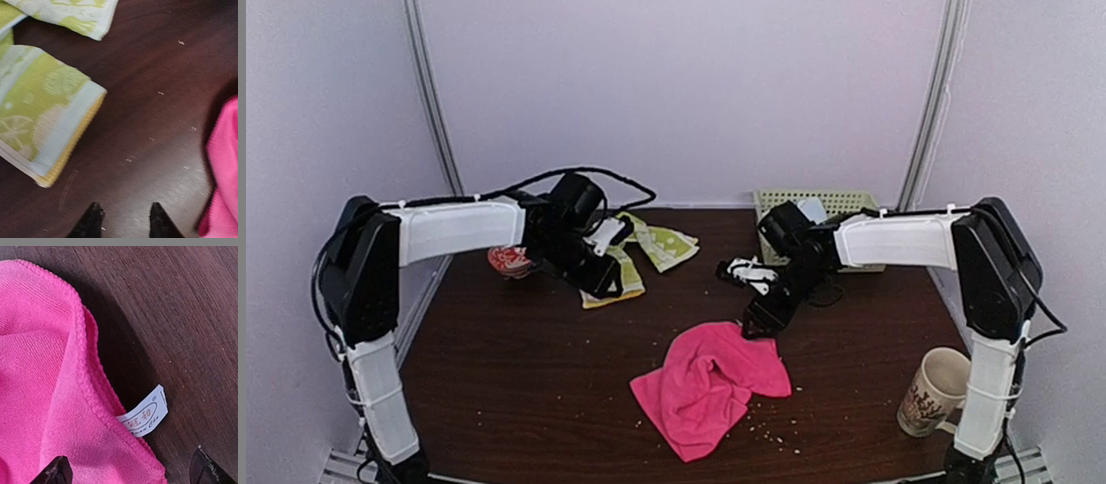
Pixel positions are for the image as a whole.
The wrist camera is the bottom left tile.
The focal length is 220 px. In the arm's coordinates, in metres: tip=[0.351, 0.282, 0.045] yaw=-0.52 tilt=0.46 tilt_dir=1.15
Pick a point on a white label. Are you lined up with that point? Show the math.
White label: pixel (144, 416)
Spot straight below the gripper: (132, 454)
Error right in the picture ~ 0.006 m
Error up in the picture ~ 0.020 m
Picture right, in the arm's axes = (cos(yaw), sin(yaw)) = (cos(-0.52), sin(-0.52)) = (0.868, -0.497)
Picture up, in the arm's axes = (-sin(yaw), cos(yaw)) = (0.497, 0.868)
Move = error right * picture right + error up * picture up = 0.006 * (0.868, -0.497) + 0.020 * (0.497, 0.868) = (0.015, 0.014) m
New position = tip + move = (0.351, 0.282) + (0.015, 0.014) = (0.366, 0.296) m
Length of the move = sqrt(0.015**2 + 0.014**2) = 0.021 m
Lined up (within 0.02 m)? 0.021 >= 0.02, so no
